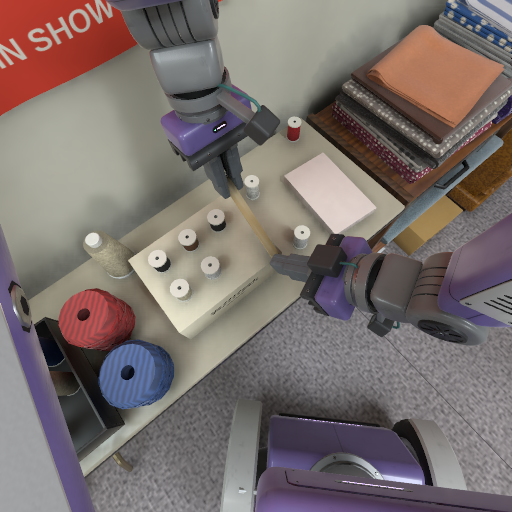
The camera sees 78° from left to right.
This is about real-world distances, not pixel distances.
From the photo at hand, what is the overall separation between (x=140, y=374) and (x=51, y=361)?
0.171 meters

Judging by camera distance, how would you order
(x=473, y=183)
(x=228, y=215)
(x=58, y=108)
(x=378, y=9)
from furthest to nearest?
(x=473, y=183) > (x=378, y=9) > (x=228, y=215) > (x=58, y=108)

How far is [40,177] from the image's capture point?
44.3 cm

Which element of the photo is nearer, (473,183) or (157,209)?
(157,209)

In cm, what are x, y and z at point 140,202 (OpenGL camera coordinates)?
(-22.6, 10.5, -61.5)

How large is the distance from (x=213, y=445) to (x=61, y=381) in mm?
746

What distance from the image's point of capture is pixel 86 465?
46.5 centimetres

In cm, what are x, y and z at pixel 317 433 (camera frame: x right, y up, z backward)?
(15.7, -45.4, -80.3)

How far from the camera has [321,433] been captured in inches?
31.68

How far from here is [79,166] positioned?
470 mm

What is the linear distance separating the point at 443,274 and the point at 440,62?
0.535 meters

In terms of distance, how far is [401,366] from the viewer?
111.0 cm

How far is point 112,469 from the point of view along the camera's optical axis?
1021mm

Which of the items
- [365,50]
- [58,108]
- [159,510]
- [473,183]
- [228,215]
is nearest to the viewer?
[58,108]

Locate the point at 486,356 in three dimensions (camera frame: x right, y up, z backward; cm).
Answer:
(81.7, -35.6, -111.4)

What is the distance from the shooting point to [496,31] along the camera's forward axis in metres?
0.607

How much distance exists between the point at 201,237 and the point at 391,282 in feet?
0.998

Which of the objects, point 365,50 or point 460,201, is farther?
point 460,201

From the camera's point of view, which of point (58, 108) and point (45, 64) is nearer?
point (45, 64)

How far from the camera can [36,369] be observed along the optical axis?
0.025 metres

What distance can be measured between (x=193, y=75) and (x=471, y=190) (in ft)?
4.312

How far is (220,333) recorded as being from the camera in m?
0.531

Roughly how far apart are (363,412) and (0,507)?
1221 millimetres
